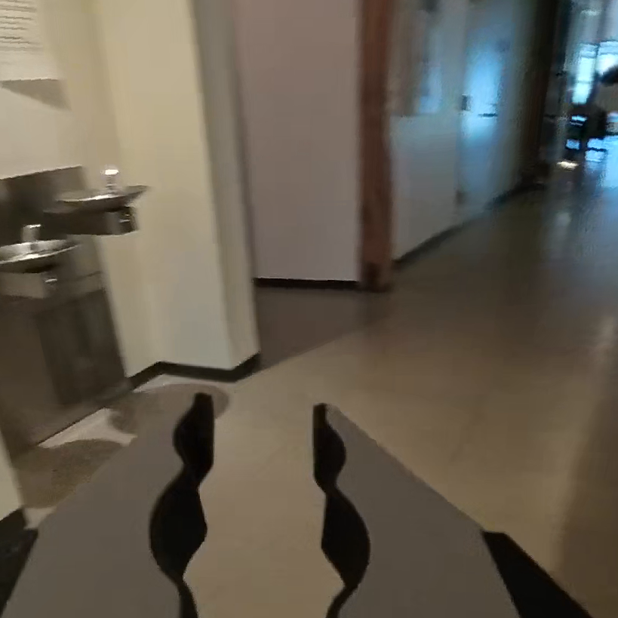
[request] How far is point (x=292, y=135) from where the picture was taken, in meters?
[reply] 4.496 m
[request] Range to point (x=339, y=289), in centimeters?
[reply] 461.1 cm
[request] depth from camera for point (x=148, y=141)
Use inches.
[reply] 113.8 in
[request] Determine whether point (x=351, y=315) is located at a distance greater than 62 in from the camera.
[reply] yes
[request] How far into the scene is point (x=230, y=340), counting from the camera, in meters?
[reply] 2.982 m
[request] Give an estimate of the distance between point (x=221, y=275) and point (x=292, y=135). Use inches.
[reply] 73.8 in
